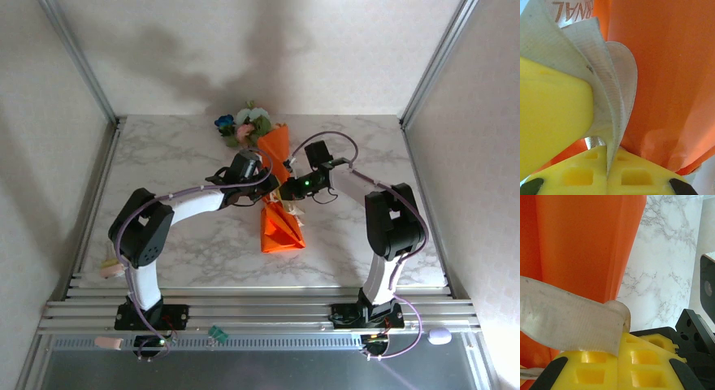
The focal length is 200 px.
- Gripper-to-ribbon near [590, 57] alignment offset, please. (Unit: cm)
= left: 0.5; up: 5.2
